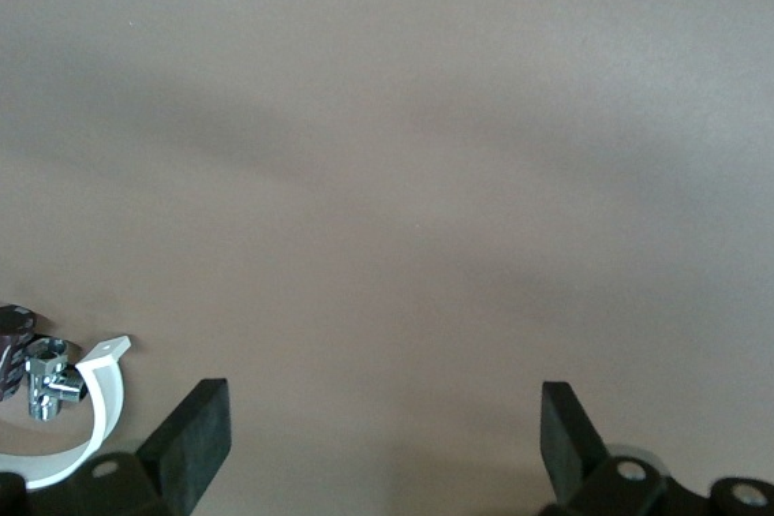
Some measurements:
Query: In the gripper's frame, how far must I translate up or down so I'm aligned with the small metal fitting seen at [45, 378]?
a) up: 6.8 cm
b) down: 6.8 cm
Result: b
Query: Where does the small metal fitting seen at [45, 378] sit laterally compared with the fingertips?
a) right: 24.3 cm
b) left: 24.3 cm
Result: b
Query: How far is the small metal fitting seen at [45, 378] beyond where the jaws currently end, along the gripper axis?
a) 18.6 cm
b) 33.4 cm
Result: a
